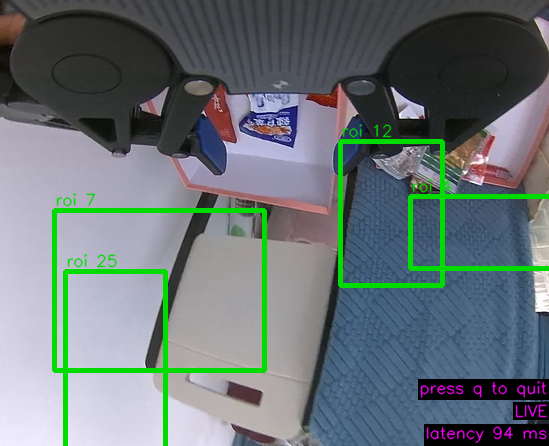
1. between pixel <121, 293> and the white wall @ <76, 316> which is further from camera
Pixel <121, 293> is further.
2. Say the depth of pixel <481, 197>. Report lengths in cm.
I'd say 40.9 centimetres.
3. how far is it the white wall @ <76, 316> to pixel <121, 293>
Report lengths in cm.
I'd say 14.6 centimetres.
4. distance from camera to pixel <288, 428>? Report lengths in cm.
That's 33.5 centimetres.
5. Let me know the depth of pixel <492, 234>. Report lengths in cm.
36.0 centimetres or so.
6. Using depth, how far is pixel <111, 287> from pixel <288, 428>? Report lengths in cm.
Approximately 50.0 centimetres.
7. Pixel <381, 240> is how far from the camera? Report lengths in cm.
Pixel <381, 240> sits about 40.6 centimetres away.
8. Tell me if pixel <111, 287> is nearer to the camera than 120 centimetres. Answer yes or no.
yes
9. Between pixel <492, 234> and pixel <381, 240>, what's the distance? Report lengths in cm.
About 21.1 centimetres apart.
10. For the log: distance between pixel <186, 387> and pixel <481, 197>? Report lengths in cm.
They're about 64.6 centimetres apart.
